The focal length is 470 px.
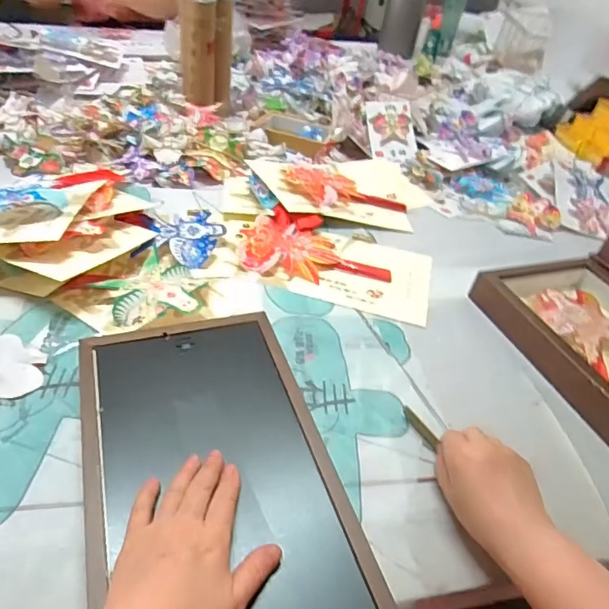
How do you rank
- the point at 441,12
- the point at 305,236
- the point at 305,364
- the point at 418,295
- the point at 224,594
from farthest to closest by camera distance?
the point at 441,12 → the point at 305,236 → the point at 418,295 → the point at 305,364 → the point at 224,594

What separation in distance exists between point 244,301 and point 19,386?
275mm

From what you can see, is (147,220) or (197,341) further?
(147,220)

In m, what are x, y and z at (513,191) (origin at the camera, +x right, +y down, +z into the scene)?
(0.413, -0.224, 0.969)

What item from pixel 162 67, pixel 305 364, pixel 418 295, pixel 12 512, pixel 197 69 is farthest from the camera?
pixel 162 67

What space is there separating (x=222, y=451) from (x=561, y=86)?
164.4cm

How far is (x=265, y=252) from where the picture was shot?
688 mm

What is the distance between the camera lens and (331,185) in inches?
33.22

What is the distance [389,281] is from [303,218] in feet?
0.575

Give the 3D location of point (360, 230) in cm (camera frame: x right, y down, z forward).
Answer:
(9.2, -12.2, 79.8)

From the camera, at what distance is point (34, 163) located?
2.691 feet

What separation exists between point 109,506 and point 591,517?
43.7cm

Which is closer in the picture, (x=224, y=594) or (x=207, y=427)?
(x=224, y=594)

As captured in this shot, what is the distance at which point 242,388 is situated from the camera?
1.493ft

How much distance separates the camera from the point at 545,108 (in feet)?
3.815

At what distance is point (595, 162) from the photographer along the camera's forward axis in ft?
3.535

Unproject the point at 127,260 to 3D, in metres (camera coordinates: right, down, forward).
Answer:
(-0.250, -0.061, 0.651)

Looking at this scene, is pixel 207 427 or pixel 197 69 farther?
pixel 197 69

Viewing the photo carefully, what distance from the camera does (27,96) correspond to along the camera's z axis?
1.002 metres

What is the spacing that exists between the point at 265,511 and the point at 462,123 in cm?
108.4

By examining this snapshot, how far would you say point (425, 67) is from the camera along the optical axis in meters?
1.487

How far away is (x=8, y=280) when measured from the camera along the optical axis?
1.917 ft

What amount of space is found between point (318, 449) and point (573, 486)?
0.263m
